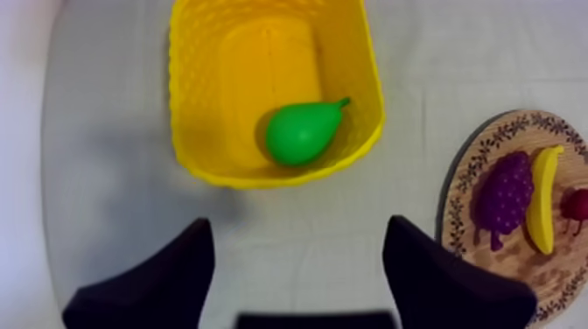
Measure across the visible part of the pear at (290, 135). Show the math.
Real size ≈ 7.4 cm
Edge pixels: (265, 138), (336, 130)
Apparent size = √((336 − 265)² + (138 − 130)²) = 71 px
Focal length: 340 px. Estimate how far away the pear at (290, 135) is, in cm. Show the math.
Depth = focal length × real size ÷ apparent size = 340 × 7.4 ÷ 71 = 35.4 cm
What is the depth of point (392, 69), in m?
0.411
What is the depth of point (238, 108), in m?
0.400
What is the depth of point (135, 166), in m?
0.395
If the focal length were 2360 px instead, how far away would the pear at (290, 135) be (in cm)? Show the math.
Depth = focal length × real size ÷ apparent size = 2360 × 7.4 ÷ 71 = 246.0 cm
